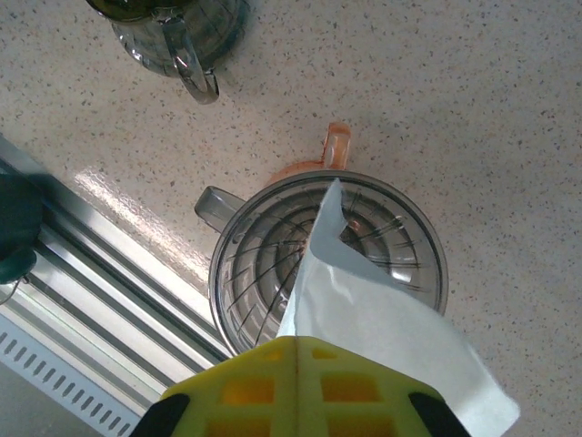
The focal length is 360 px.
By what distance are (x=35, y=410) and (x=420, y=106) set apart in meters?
0.457

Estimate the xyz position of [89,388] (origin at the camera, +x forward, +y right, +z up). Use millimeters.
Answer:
(339, -195, -160)

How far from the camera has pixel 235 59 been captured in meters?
0.298

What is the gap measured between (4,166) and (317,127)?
0.910 ft

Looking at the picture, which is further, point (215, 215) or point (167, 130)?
point (167, 130)

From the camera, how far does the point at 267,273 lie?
0.177 meters

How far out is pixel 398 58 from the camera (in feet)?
0.981

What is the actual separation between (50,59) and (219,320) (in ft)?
0.930

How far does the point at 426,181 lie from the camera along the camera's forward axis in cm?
31.4

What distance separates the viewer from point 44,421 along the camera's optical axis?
34.3 centimetres

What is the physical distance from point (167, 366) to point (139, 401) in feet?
0.151

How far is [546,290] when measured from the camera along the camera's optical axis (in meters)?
0.329

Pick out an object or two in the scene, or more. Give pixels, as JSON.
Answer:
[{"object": "coffee filter", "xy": [364, 319]}, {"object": "clear dripper", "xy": [264, 264]}]

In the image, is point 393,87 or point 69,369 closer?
point 393,87

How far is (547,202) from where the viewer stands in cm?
31.7

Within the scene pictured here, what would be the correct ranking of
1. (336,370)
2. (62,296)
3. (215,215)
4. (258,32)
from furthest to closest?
(62,296), (258,32), (215,215), (336,370)

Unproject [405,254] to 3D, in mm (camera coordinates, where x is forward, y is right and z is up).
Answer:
(167, 53, -15)

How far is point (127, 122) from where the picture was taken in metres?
0.304
